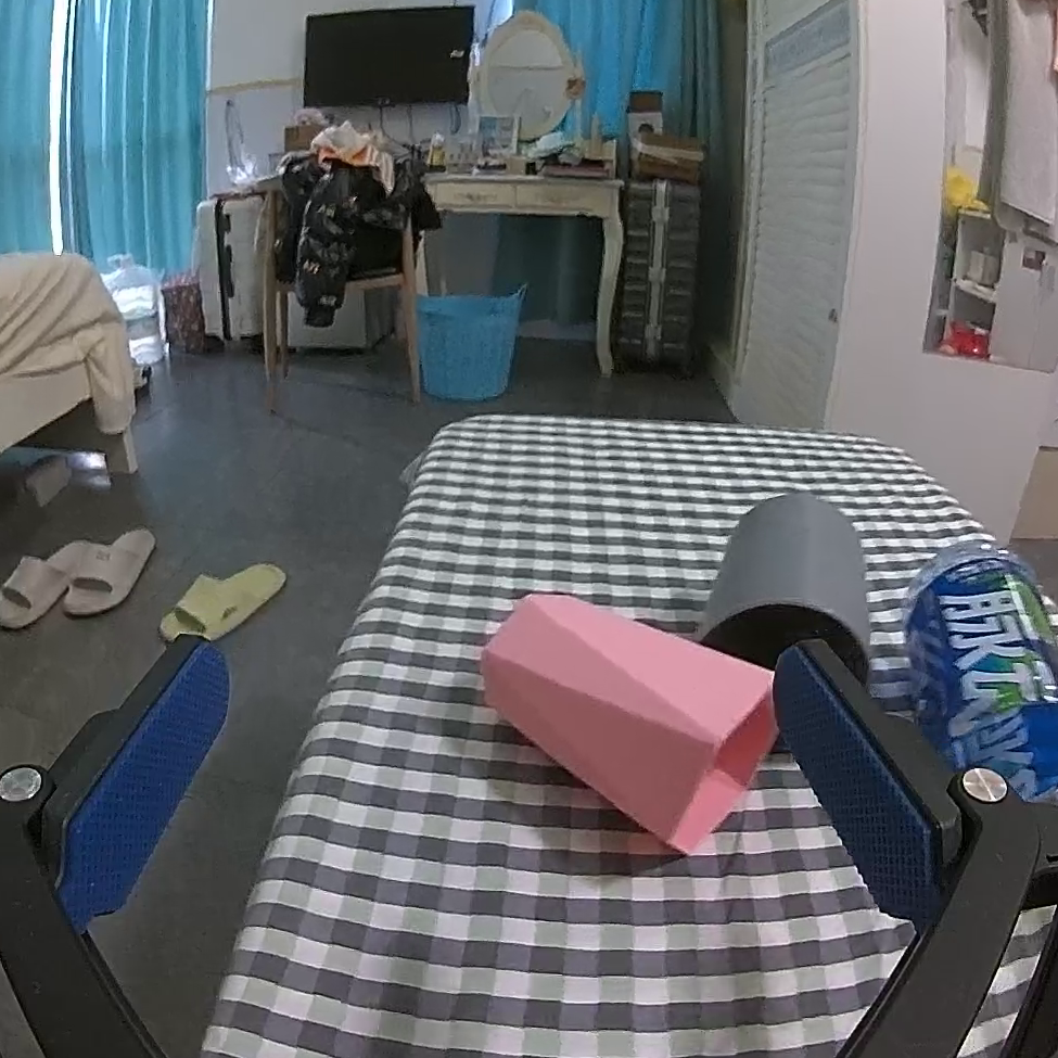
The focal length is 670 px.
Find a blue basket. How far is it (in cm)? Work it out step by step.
Position in the image: (466, 334)
Endpoints: (420, 350), (515, 344)
Apparent span = sqrt((515 - 420)^2 + (350 - 344)^2) = 95 px
Physical span ≈ 29.4 cm
Depth = focal length * physical span / apparent span = 670 * 29.4 / 95 = 207.3 cm
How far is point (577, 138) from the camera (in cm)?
235.6
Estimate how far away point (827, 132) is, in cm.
117.8
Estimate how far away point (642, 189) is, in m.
2.154
